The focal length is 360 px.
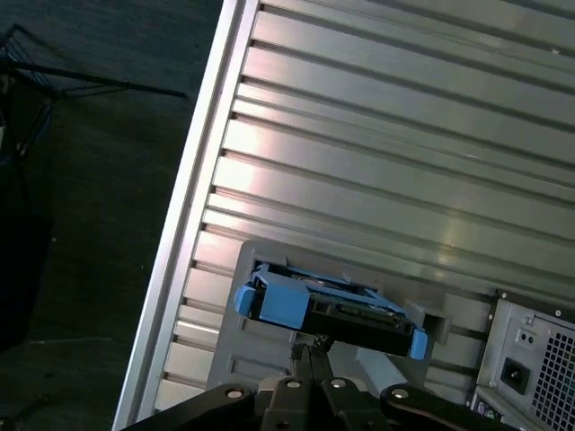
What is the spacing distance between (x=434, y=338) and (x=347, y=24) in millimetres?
329

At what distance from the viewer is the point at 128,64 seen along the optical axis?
3.913 ft

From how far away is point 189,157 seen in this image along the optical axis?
14.44 inches

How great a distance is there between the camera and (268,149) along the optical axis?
0.370m

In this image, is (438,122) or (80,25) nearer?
(438,122)

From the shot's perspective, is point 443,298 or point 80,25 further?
point 80,25

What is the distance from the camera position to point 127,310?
1161 mm

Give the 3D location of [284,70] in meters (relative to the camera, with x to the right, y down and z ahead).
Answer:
(-0.003, -0.156, 0.370)

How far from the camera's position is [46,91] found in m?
1.026

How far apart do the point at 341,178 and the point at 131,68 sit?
111.1 cm

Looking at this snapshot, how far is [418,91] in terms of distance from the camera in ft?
1.220

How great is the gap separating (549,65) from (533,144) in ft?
0.280

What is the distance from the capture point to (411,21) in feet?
1.216

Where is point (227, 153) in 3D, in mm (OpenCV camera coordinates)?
(-62, -68, 371)

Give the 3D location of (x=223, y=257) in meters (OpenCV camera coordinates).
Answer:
(-0.067, 0.039, 0.368)

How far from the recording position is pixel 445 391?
37.2cm

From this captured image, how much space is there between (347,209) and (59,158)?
1165 mm

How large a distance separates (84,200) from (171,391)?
1006 mm

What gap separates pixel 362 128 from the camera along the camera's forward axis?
0.371 metres

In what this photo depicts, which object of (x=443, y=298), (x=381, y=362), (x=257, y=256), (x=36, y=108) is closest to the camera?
(x=381, y=362)

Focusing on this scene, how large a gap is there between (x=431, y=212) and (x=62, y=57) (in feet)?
4.398

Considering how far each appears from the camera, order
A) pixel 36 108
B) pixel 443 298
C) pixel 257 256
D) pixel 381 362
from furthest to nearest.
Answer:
pixel 36 108 > pixel 443 298 > pixel 257 256 > pixel 381 362

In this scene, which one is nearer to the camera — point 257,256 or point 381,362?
point 381,362
